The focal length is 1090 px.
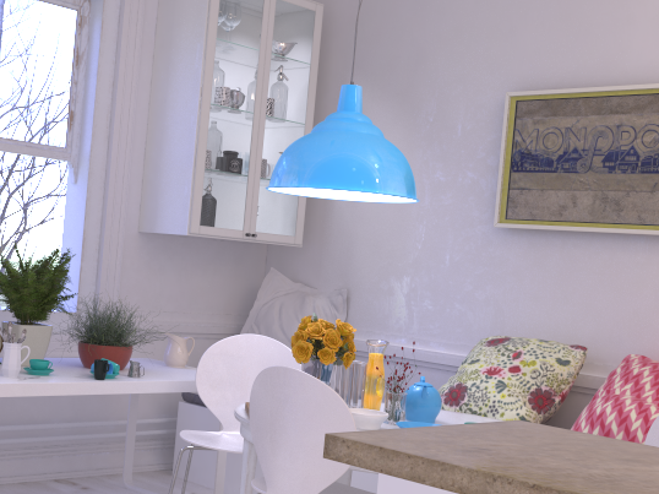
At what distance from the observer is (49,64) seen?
17.2ft

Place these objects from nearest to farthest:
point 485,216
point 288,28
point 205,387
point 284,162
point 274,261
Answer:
point 284,162 → point 205,387 → point 485,216 → point 288,28 → point 274,261

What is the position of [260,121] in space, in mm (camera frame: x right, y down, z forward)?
(-357, -641, 5581)

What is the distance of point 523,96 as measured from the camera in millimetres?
5105

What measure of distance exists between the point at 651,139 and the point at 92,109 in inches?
102

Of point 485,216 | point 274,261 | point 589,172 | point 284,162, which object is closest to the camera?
point 284,162

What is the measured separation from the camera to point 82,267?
5320mm

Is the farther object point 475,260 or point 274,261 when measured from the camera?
point 274,261

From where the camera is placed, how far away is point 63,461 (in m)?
5.23

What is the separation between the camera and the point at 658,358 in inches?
183

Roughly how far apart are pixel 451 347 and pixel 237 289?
4.43 feet

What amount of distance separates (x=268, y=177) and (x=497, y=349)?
157 centimetres

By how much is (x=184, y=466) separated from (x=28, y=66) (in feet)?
6.99

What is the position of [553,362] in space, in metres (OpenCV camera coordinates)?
(0.94, 0.49, 4.68)

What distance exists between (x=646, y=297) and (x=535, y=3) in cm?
147

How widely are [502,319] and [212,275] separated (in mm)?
1645

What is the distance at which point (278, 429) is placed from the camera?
320 centimetres

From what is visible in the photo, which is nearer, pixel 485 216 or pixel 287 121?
pixel 485 216

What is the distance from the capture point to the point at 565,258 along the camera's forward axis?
4973 millimetres

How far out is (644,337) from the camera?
15.4 ft

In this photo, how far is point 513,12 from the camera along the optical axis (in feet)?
17.2

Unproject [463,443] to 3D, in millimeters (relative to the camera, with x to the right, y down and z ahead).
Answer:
(248, 365, 2047)

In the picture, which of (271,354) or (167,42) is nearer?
(271,354)
